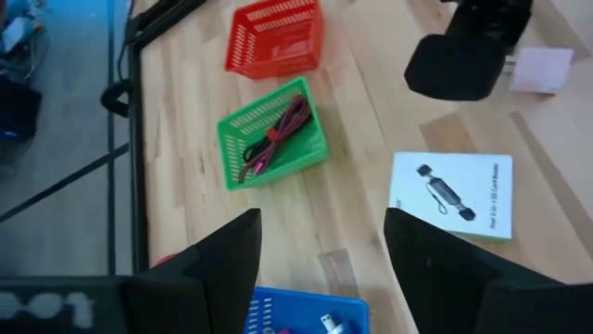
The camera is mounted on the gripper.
(1) Please report the left/right offset of the blue bin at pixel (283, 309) from the gripper. Tell me briefly.
Solution: About 3.1 centimetres left, I think.
(2) Should the hand be moved left or right to match up with the green basket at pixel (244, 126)? Tell me briefly.
Solution: Confirmed: left.
(3) how far ahead of the gripper tips is the green basket along its axis
Tell me briefly.
Solution: Roughly 36.0 centimetres ahead of the tips.
(4) Please tell me if, in the camera image, the end effector must shift up or down to be aimed at the blue bin. Tell me briefly.
Solution: Should be down.
(5) Forward distance along the approach axis, fingertips to the blue bin? Tell me briefly.
Solution: About 20.2 centimetres, forward only.
